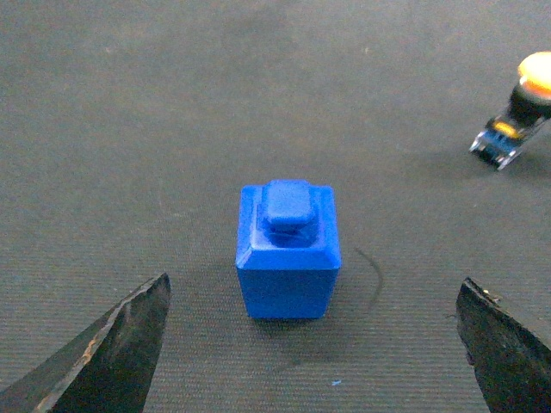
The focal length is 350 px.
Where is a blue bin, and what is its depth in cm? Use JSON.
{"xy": [287, 255], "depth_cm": 14.6}
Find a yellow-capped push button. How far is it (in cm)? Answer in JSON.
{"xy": [535, 69], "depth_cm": 22.6}
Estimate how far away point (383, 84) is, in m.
0.35
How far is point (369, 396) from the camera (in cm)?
18.1
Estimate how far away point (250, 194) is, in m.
0.17
